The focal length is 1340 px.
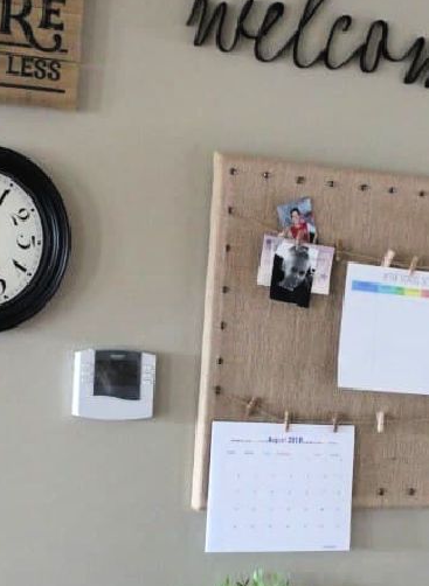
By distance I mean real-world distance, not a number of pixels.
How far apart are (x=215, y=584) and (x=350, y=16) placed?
1.03 meters

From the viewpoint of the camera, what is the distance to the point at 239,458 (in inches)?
89.0

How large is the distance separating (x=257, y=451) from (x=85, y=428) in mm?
305

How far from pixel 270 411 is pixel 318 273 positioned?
253mm

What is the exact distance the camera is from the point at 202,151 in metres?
2.28

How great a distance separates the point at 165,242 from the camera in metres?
2.25

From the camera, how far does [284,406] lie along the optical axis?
2302mm

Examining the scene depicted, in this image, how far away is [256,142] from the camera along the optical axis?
2.33 meters

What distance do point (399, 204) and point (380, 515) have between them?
56 centimetres

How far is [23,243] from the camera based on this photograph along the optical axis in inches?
83.4

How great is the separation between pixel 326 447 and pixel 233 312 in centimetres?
29

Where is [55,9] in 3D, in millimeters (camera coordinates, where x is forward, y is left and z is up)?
(2140, 251, 447)

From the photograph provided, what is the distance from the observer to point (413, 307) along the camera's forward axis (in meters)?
2.40

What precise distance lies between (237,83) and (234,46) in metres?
0.06

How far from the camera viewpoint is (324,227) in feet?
7.66

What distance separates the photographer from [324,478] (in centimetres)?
232

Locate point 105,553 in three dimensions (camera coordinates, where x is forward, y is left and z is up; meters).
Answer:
(2.19, 0.18, -0.43)

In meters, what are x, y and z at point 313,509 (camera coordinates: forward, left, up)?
(2.32, -0.17, -0.38)
